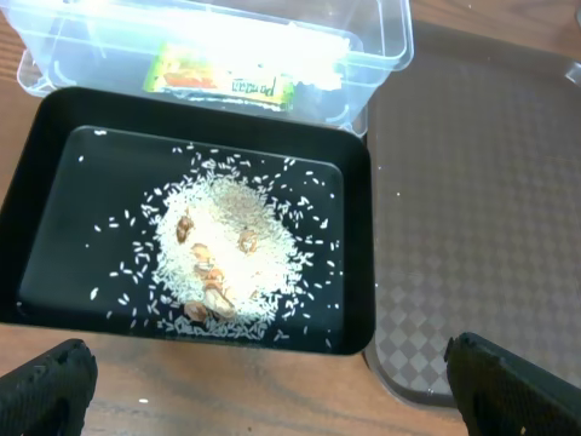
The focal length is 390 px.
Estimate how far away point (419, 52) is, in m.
0.450
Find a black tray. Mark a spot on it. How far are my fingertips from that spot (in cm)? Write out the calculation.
Where the fingertips would meet: at (262, 357), depth ≈ 9.5 cm
Black tray: at (50, 259), depth ≈ 29.7 cm
Forward = object depth − fingertip depth = 29.7 − 9.5 = 20.2 cm
Right of the fingertips ≈ -16.4 cm
Down from the fingertips ≈ -0.3 cm
Total distance = √(forward² + right² + down²) = √(20.2² + (-16.4)² + (-0.3)²) = 26.0 cm
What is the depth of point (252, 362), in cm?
29.7
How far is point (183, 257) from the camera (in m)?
0.312
